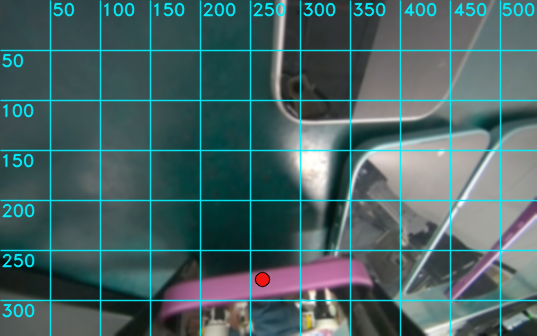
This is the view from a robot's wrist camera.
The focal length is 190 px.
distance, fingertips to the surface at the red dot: 4cm.
